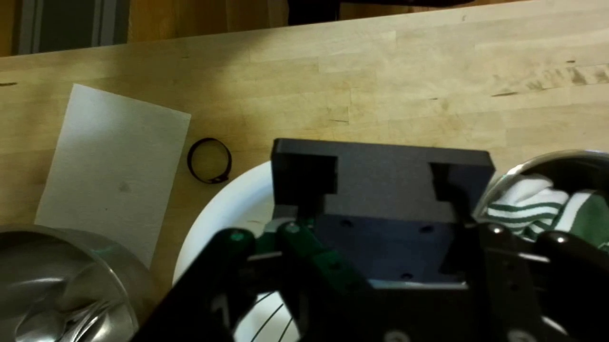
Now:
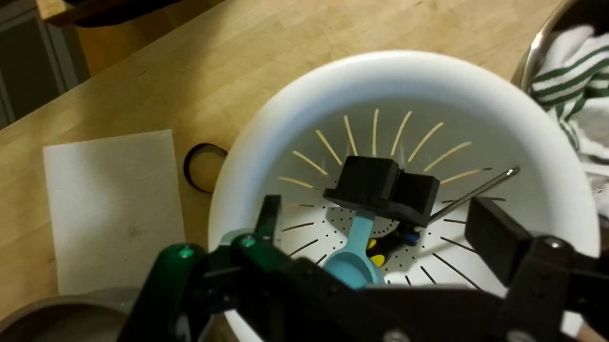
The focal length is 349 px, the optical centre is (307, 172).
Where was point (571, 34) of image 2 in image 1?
[530, 183]
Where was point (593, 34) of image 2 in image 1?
[550, 187]
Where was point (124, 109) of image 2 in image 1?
[158, 80]
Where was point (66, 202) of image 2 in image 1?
[75, 138]
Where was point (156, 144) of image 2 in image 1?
[173, 121]
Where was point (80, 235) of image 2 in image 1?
[76, 171]
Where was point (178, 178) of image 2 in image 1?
[180, 157]
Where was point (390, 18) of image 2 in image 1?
[407, 101]
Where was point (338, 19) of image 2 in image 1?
[366, 84]
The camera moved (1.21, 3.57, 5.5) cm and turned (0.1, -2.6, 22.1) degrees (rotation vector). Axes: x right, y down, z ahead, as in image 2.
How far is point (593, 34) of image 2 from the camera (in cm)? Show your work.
In image 1: (550, 187)
Lens distortion: small
Without the rotation = (550, 187) rotated by (-0.1, 2.6, -22.1) degrees = (561, 89)
Disparity in y = 89 - 34 = 55 px
Pixels from centre = 89 - 172 = -83 px
Depth = (focal length × move down - pixels from centre × move ahead) / disparity = (349 × 3.57 - (-83) × 5.5) / 55 = (1245.93 - (-456.5)) / 55 = 1702.43 / 55 = 31.0 cm
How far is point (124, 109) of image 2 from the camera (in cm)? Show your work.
In image 1: (158, 80)
Lens distortion: small
Without the rotation = (158, 80) rotated by (-0.1, 2.6, -22.1) degrees = (153, 141)
Disparity in y = 141 - 109 = 32 px
Pixels from centre = 141 - 172 = -31 px
Depth = (focal length × move down - pixels from centre × move ahead) / disparity = (349 × 3.57 - (-31) × 5.5) / 32 = (1245.93 - (-170.5)) / 32 = 1416.43 / 32 = 44.3 cm
